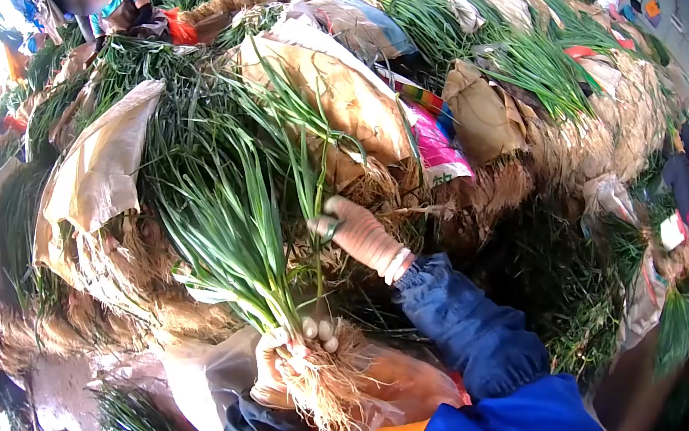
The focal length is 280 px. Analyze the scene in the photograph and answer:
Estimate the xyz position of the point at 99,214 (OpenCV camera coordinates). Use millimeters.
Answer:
(-437, 7, 351)

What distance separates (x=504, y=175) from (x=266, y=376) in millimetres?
681

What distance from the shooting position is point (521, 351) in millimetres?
240

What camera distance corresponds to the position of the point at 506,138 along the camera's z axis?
60.5 cm

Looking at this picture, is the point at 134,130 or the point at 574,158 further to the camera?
the point at 574,158

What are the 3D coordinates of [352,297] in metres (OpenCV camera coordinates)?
(0.020, 0.186, 0.606)

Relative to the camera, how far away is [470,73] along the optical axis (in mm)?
661

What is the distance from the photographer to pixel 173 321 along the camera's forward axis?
1.517 feet

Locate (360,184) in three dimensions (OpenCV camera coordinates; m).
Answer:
(0.028, -0.054, 0.481)

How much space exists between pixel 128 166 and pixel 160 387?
2.305ft

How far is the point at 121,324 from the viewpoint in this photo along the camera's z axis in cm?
53.5

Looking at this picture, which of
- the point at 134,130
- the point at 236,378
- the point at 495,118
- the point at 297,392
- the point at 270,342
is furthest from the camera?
the point at 495,118

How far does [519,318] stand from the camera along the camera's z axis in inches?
11.33

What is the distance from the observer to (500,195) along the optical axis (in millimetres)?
653

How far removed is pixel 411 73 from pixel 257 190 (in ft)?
2.157

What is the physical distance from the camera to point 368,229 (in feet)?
1.172

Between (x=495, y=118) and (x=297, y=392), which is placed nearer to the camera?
(x=297, y=392)

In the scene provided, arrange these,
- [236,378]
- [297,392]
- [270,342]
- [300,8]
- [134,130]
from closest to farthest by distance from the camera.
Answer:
1. [297,392]
2. [270,342]
3. [236,378]
4. [134,130]
5. [300,8]

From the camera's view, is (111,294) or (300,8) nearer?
(111,294)

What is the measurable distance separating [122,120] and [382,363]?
734mm

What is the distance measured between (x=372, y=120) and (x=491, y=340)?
0.397m

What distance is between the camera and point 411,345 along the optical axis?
1.998 feet

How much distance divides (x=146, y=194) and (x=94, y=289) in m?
0.246
